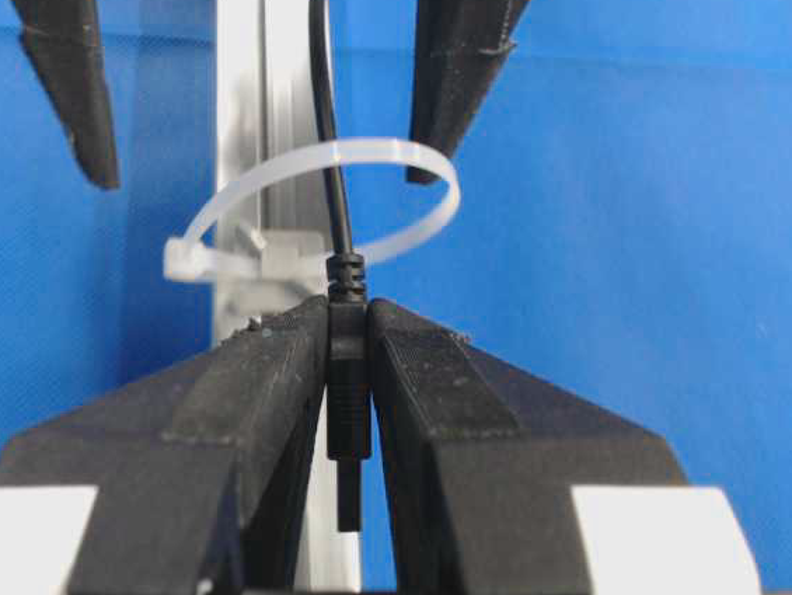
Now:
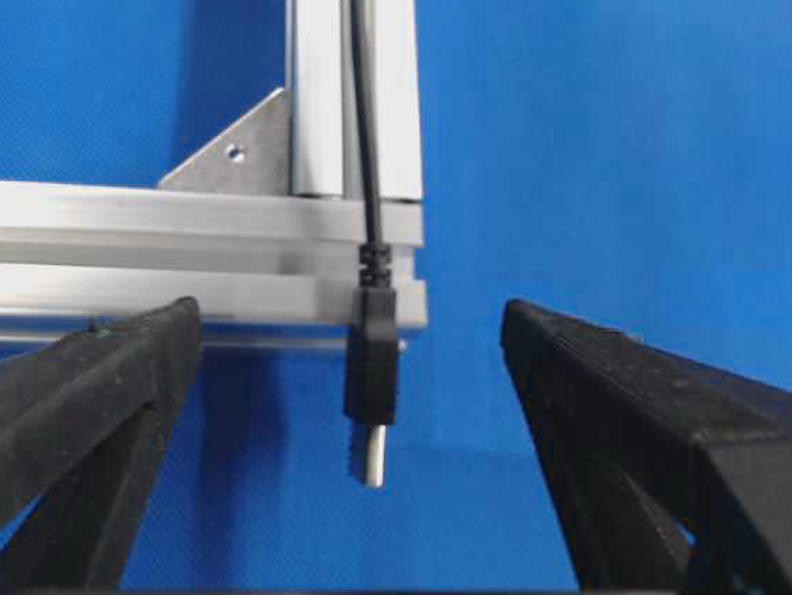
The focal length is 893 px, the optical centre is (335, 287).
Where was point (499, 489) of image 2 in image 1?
out of view
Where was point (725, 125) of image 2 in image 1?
out of view
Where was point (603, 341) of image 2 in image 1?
on the gripper
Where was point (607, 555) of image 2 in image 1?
on the gripper
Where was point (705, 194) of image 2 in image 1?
out of view
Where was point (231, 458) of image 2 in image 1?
out of view
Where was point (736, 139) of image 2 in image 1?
out of view
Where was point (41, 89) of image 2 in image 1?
out of view
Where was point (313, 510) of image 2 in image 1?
out of view
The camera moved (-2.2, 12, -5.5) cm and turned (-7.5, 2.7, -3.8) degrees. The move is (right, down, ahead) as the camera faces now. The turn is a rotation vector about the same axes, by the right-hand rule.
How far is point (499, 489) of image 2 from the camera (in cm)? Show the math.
Match in image 1: out of view, so can't triangulate
Depth by eye: about 19.9 cm
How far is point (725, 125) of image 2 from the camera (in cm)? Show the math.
Match in image 1: out of view, so can't triangulate
Depth by eye: about 24.9 cm
